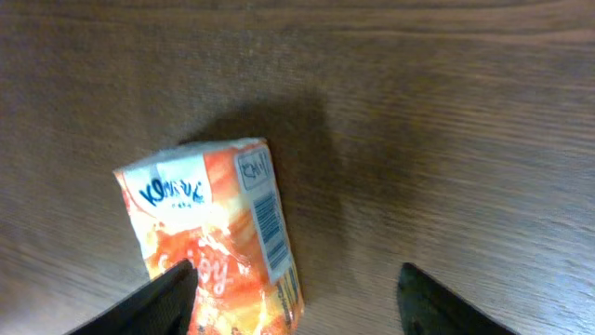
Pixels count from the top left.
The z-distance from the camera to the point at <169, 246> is 108 mm.
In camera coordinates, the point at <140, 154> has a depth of 141 mm.
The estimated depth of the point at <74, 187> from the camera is 168 mm.
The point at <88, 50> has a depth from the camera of 139 mm.
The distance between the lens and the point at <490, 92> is 83 mm.
